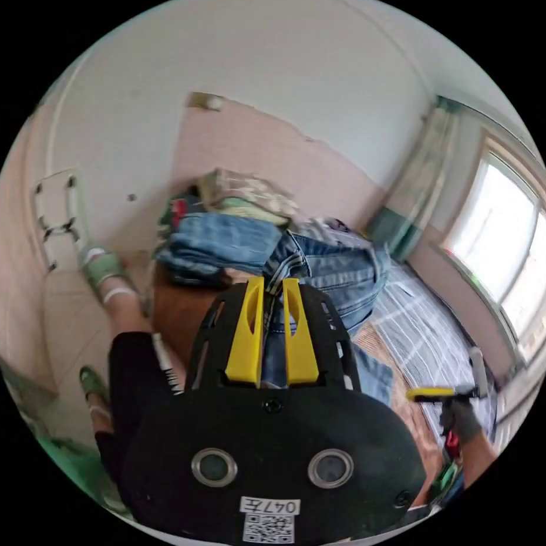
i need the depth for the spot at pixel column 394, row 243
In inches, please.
about 90.6 inches
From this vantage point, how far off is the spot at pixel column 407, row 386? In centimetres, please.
about 57.3 centimetres
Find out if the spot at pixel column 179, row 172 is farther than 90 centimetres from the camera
yes
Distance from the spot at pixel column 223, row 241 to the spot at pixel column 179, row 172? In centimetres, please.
about 115.7 centimetres
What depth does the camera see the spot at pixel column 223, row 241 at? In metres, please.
about 0.722 metres
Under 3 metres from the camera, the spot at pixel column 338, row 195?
yes
